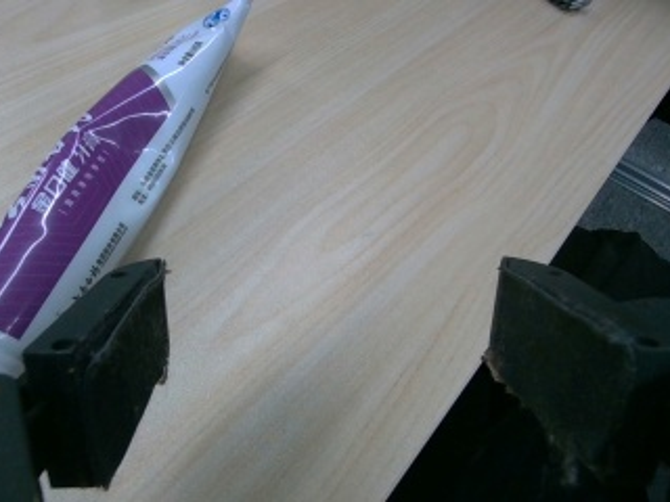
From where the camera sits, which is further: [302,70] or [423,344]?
[302,70]

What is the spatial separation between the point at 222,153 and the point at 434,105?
0.107 meters

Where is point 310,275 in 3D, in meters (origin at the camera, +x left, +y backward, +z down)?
(0.009, -0.161, 0.009)

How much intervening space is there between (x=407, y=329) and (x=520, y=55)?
190 millimetres

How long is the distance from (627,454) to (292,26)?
241mm

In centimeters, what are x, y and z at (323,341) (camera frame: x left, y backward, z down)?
(0.4, -14.8, 3.0)

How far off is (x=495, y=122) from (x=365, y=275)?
0.114 metres

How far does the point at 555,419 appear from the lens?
0.081 m

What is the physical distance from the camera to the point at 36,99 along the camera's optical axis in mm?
186

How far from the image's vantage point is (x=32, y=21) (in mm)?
214

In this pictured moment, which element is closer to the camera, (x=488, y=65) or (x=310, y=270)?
(x=310, y=270)

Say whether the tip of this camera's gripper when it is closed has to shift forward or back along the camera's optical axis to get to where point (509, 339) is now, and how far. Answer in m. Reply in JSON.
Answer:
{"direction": "back", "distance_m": 0.020}

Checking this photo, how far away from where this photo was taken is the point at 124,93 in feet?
0.518

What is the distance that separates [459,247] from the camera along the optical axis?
0.180 m

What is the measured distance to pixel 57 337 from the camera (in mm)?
62

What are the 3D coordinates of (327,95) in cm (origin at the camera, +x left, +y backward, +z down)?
(0.4, -21.7, -7.4)

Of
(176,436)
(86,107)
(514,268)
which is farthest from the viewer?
(86,107)

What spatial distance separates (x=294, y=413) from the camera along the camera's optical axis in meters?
0.134

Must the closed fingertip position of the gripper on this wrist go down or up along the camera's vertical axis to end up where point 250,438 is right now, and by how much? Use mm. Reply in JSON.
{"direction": "down", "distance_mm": 46}

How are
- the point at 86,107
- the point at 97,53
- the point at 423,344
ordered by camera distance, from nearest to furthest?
the point at 423,344
the point at 86,107
the point at 97,53

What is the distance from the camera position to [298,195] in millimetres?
180

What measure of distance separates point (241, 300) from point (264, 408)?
3.7 cm

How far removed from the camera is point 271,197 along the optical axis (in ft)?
0.581

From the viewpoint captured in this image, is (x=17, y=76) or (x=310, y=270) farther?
(x=17, y=76)

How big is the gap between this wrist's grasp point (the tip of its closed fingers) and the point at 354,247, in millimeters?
58

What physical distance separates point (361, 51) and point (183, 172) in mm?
123

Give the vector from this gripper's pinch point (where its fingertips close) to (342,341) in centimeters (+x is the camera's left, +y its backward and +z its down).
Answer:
(-0.3, -3.6, 2.2)
